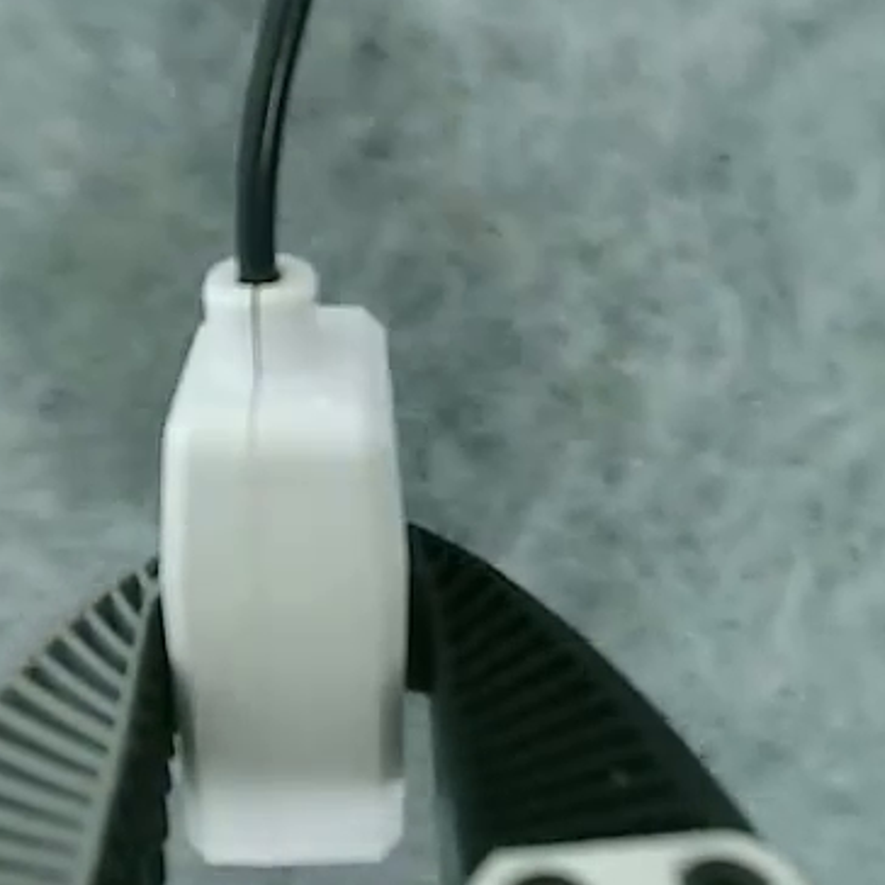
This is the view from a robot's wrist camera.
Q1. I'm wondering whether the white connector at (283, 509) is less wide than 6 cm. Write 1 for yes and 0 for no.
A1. 1

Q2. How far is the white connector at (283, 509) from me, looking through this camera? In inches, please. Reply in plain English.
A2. The depth of the white connector at (283, 509) is 4.2 in.

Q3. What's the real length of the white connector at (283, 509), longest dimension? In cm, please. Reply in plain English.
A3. The span of the white connector at (283, 509) along its longest direction is 6.3 cm.

